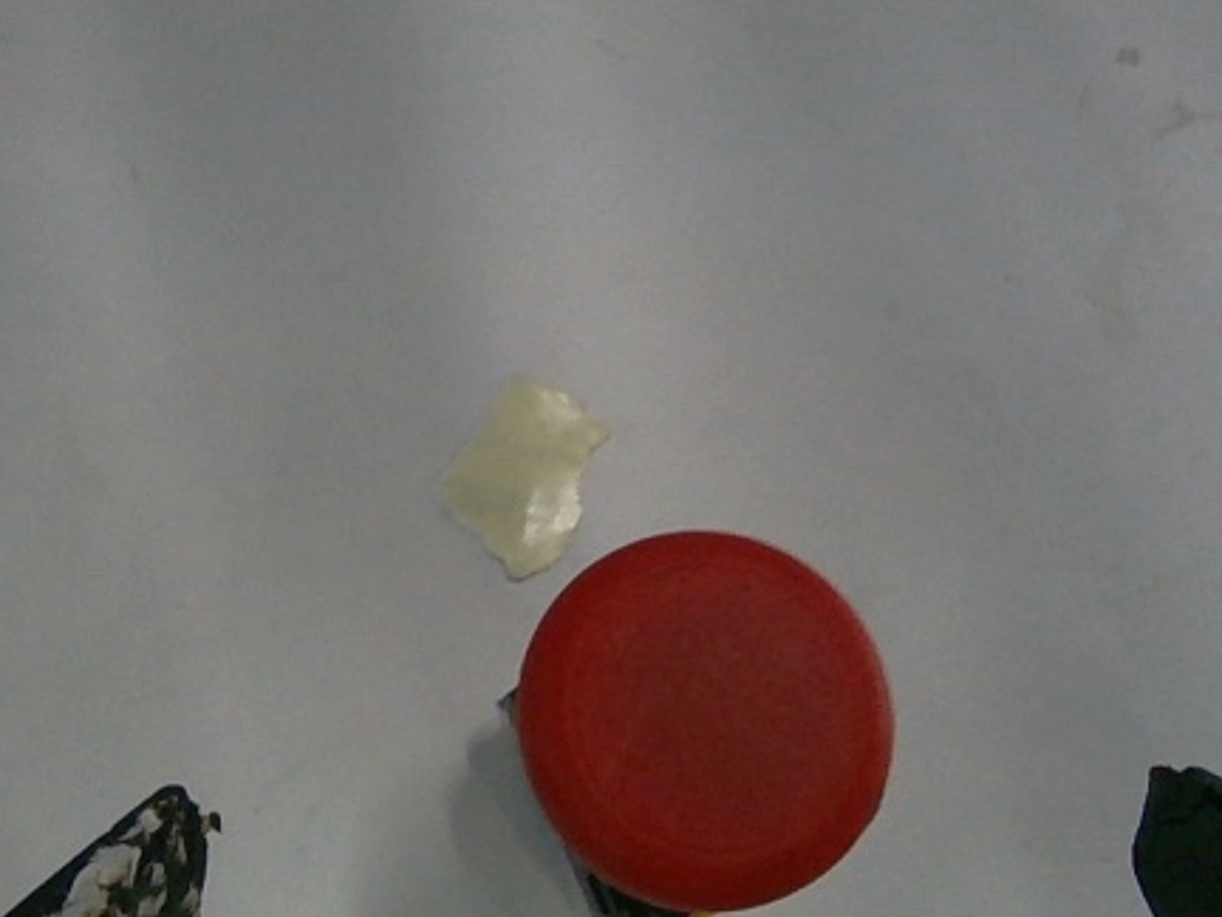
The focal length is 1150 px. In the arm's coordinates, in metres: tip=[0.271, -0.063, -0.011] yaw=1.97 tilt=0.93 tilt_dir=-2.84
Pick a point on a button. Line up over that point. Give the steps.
Button: pixel (705, 720)
Going straight down, the gripper lands at: (673, 840)
Error right in the picture: about 0.004 m
Error up in the picture: about 0.011 m
Picture right, in the arm's axes = (cos(yaw), sin(yaw)) = (cos(1.97), sin(1.97)) = (-0.389, 0.921)
Picture up, in the arm's axes = (-sin(yaw), cos(yaw)) = (-0.921, -0.389)
Move = error right * picture right + error up * picture up = 0.004 * (-0.389, 0.921) + 0.011 * (-0.921, -0.389) = (-0.012, -0.001) m
Goal = tip + move = (0.271, -0.063) + (-0.012, -0.001) = (0.259, -0.064) m
Length of the move = sqrt((-0.012)^2 + (-0.001)^2) = 0.012 m
Already lined up (within 0.02 m)? 0.012 < 0.02, so yes
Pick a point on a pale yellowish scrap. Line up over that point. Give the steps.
Pale yellowish scrap: pixel (524, 476)
Going straight down, the gripper lands at: (673, 840)
Error right in the picture: about -0.008 m
Error up in the picture: about 0.071 m
Picture right, in the arm's axes = (cos(yaw), sin(yaw)) = (cos(1.97), sin(1.97)) = (-0.389, 0.921)
Picture up, in the arm's axes = (-sin(yaw), cos(yaw)) = (-0.921, -0.389)
Move = error right * picture right + error up * picture up = -0.008 * (-0.389, 0.921) + 0.071 * (-0.921, -0.389) = (-0.062, -0.035) m
Goal = tip + move = (0.271, -0.063) + (-0.062, -0.035) = (0.209, -0.098) m
Length of the move = sqrt((-0.062)^2 + (-0.035)^2) = 0.071 m
Already lined up (within 0.02 m)? 0.071 >= 0.02, so no
